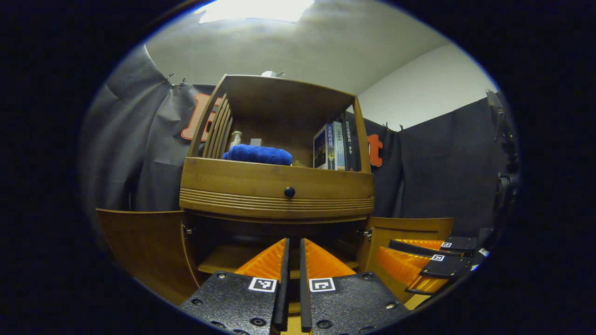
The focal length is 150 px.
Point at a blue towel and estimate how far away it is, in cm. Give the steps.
Location: (258, 154)
Endpoints: (229, 151), (292, 157)
Apparent size = sqrt((292 - 229)^2 + (157 - 151)^2) = 63 px
Real size ≈ 17.9 cm
Distance = focal length * real size / apparent size = 150 * 17.9 / 63 = 42.6 cm
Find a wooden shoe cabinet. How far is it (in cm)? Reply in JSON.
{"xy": [277, 197], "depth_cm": 33.9}
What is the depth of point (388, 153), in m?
0.967
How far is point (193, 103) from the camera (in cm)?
68.3
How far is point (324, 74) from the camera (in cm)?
155.9
